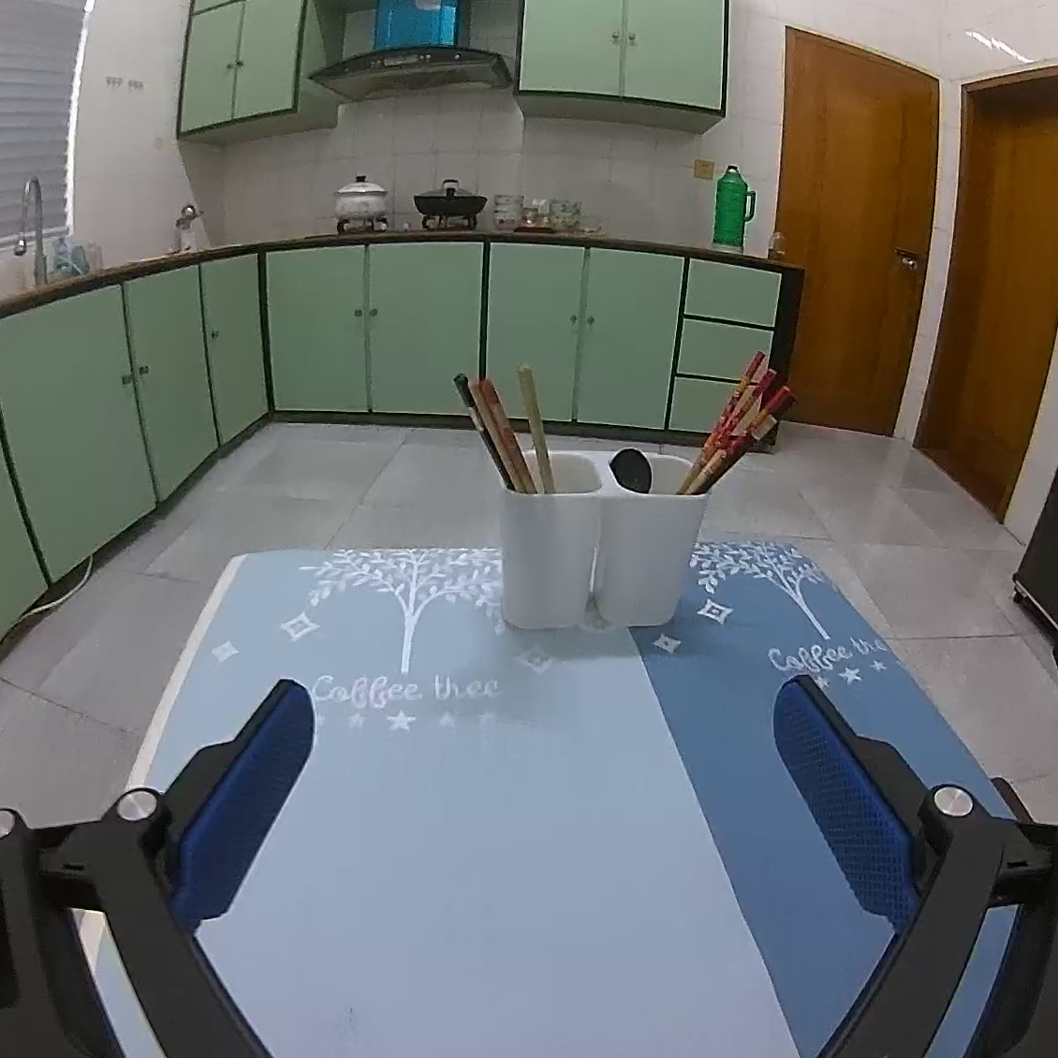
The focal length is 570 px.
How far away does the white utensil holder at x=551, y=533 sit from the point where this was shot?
15.7 in
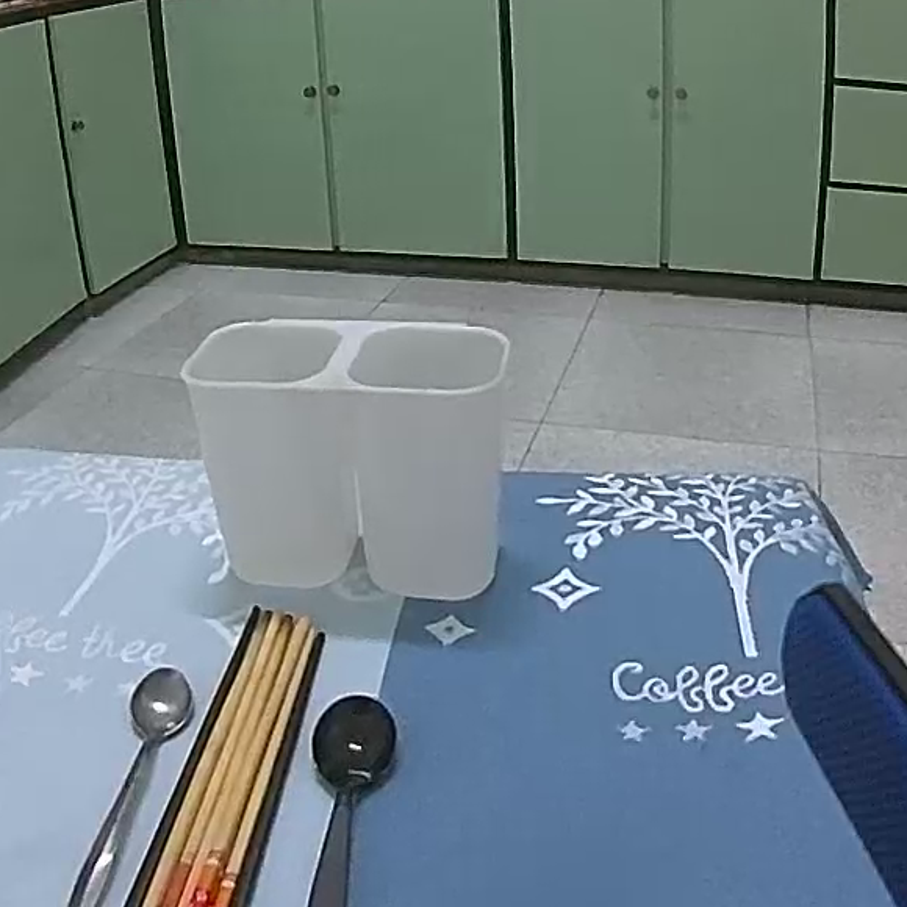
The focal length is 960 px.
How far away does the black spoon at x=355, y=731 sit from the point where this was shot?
14.7 in
